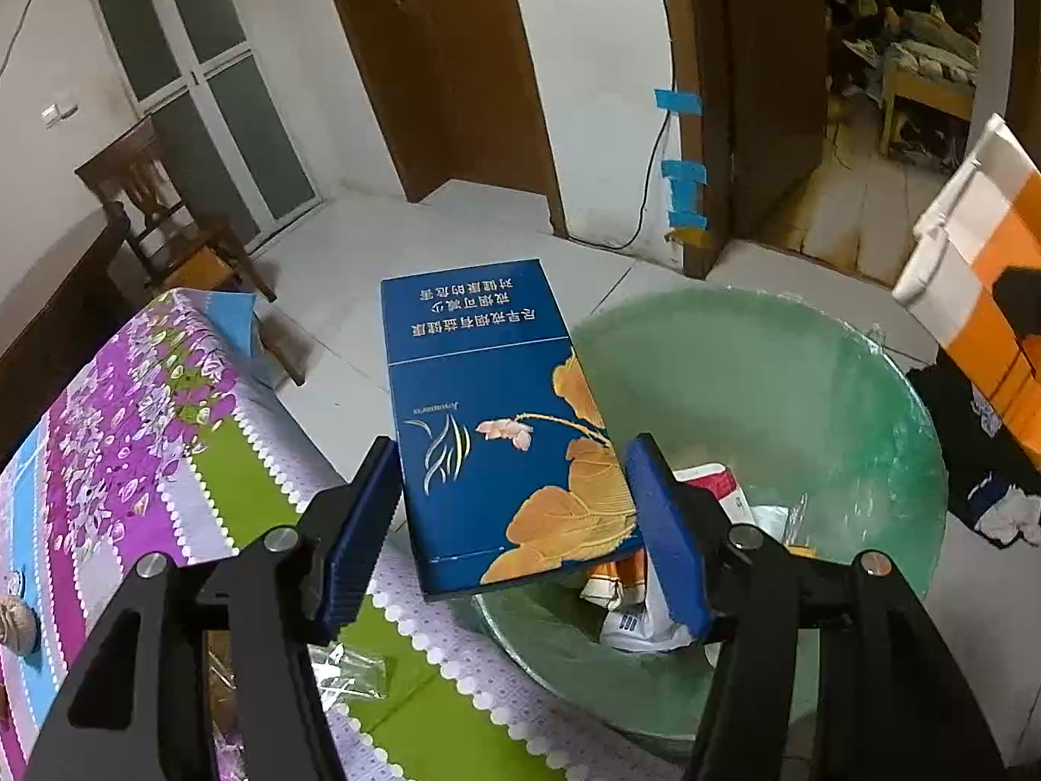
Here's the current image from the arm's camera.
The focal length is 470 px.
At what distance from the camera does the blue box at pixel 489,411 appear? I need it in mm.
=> That's 122 mm.
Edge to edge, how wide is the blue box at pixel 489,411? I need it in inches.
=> Probably around 2.1 in.
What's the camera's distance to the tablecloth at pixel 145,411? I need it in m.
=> Approximately 0.291 m.
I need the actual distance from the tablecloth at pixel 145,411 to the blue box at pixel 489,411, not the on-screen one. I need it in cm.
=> The distance is about 34.2 cm.
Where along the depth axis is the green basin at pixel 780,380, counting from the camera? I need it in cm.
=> 26.3 cm, roughly.
